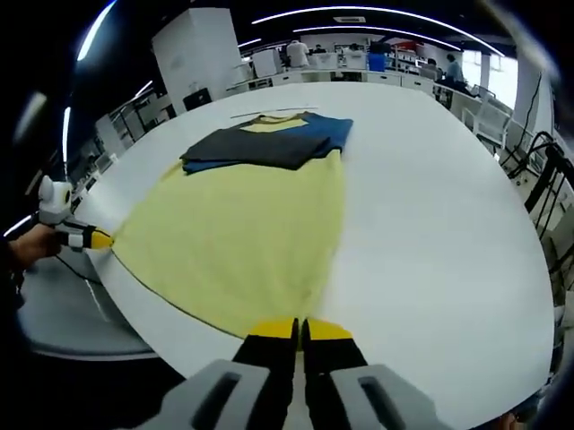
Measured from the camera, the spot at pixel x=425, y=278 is 12.1 cm away.
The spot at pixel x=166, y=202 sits 25.5 cm from the camera.
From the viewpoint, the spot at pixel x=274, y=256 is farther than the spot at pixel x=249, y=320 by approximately 3.2 cm.
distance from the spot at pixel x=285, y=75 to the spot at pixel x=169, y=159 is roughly 217.1 cm
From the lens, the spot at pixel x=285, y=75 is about 173.1 cm away.
